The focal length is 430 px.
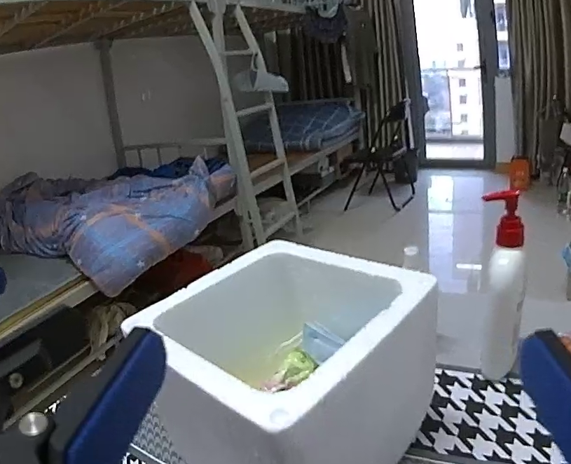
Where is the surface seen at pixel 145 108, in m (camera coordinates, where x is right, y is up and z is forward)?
(-1.007, 0.850, 2.837)

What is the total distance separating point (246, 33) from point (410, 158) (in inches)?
72.99

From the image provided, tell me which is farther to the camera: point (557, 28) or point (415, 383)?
point (557, 28)

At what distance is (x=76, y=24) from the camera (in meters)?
1.717

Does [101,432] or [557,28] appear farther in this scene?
[557,28]

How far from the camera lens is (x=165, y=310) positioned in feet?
1.054

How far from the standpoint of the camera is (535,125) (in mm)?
3119

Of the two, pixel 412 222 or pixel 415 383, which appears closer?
pixel 415 383

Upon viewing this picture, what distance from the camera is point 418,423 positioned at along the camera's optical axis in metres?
0.339

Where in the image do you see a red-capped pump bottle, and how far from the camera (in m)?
(506, 293), 0.354 m

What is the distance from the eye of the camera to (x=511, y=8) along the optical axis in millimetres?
2872

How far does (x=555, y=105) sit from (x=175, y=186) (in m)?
2.777

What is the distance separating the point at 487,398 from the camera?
1.229 feet

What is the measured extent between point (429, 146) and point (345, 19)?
159.3cm

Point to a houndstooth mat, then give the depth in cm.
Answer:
(489, 405), 36.4 cm

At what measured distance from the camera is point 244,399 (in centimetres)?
21.8

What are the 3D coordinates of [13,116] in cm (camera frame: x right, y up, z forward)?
(-153.1, 60.3, 197.4)

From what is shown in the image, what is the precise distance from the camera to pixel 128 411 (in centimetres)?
9.2

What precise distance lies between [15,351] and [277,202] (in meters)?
2.503
